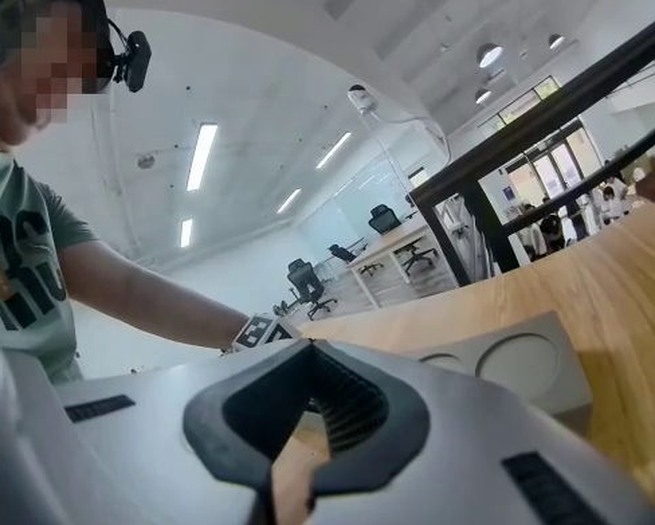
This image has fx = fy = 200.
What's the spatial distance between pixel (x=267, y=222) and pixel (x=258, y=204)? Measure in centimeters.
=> 64.9cm
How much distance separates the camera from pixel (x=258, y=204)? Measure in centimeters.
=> 611.4cm
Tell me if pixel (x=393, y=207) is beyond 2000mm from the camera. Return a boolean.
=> True
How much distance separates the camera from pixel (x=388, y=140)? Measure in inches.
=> 177.4in
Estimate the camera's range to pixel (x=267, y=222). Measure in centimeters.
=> 638.0cm
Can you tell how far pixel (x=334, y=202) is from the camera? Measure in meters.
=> 5.774m
